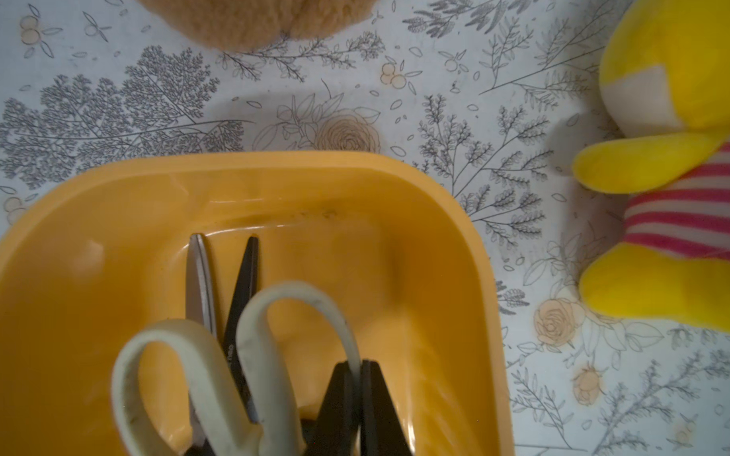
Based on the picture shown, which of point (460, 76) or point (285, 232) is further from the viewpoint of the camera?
point (460, 76)

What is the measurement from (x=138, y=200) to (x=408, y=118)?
0.14 metres

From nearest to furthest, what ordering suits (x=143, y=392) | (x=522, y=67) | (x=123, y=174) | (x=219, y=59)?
1. (x=123, y=174)
2. (x=143, y=392)
3. (x=219, y=59)
4. (x=522, y=67)

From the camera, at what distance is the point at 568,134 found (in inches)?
7.00

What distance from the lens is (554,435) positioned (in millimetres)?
161

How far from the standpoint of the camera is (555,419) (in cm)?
16.2

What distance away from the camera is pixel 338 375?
8.5cm

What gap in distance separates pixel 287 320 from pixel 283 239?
41 mm

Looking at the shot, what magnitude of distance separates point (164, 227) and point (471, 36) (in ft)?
0.67

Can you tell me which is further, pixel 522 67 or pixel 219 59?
pixel 522 67

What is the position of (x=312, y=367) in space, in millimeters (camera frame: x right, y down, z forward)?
(-28, 69, 142)

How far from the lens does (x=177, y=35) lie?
15.1cm

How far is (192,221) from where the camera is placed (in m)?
0.13

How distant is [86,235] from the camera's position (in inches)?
3.57

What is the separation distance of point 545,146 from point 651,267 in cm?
8.1

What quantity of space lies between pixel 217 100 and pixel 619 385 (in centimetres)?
28.7

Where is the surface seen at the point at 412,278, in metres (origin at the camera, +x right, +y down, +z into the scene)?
(0.025, 0.025, 0.145)

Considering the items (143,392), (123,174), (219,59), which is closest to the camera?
(123,174)

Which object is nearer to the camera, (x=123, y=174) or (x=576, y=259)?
(x=123, y=174)

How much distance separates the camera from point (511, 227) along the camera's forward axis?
0.17 meters

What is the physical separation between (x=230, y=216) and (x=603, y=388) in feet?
0.77

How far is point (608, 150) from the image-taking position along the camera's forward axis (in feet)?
0.48

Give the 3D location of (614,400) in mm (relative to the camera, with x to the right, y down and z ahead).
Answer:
(149, 96, 167)
